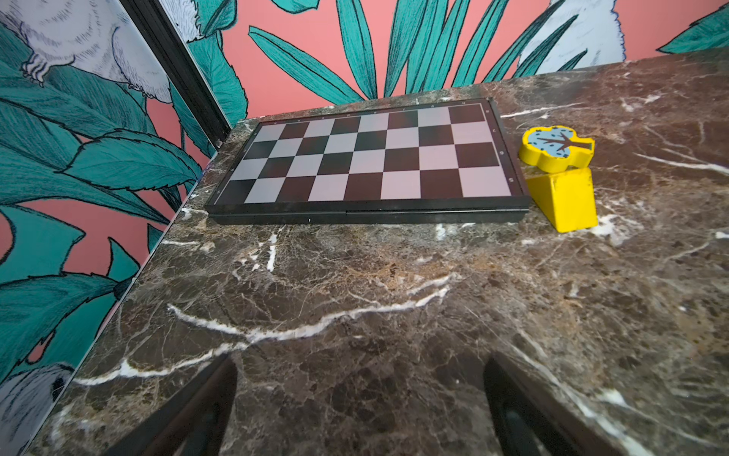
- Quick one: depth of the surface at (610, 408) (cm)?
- 12.8 cm
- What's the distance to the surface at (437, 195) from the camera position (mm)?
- 200 mm
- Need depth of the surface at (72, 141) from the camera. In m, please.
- 0.251 m
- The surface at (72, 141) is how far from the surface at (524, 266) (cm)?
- 42.0 cm
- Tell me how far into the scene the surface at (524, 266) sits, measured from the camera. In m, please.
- 0.182 m
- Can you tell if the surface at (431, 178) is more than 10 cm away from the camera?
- yes
